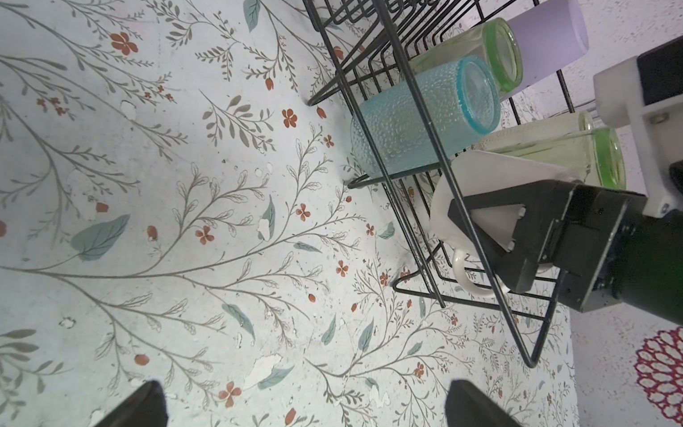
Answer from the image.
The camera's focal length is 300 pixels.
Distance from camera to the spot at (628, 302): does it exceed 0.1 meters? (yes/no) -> yes
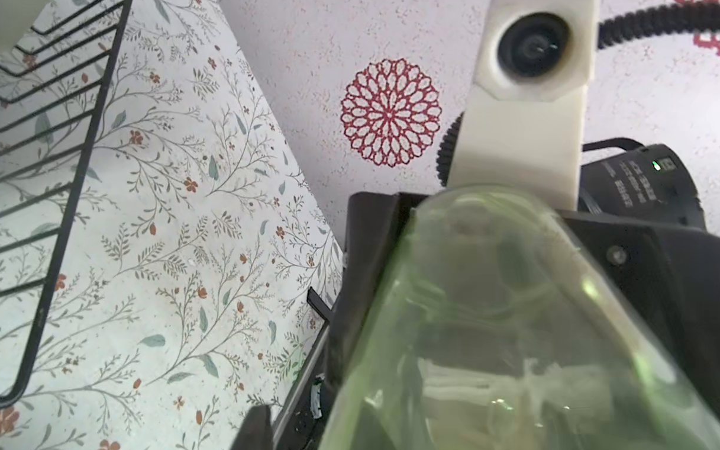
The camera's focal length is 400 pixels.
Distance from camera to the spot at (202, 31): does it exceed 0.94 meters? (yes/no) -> no
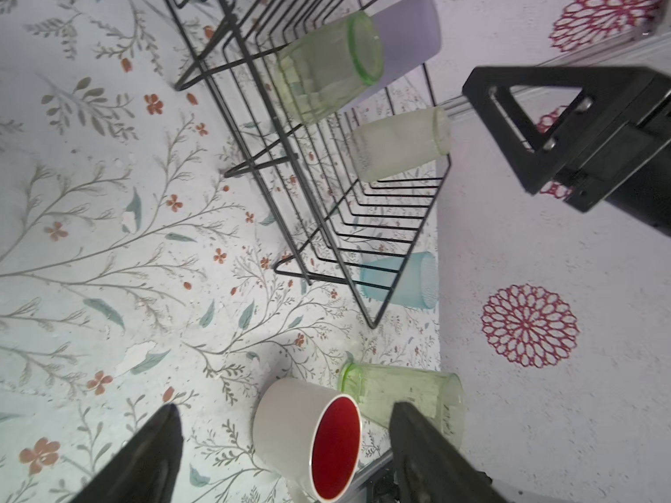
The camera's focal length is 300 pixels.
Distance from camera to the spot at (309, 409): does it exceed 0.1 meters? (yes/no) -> yes
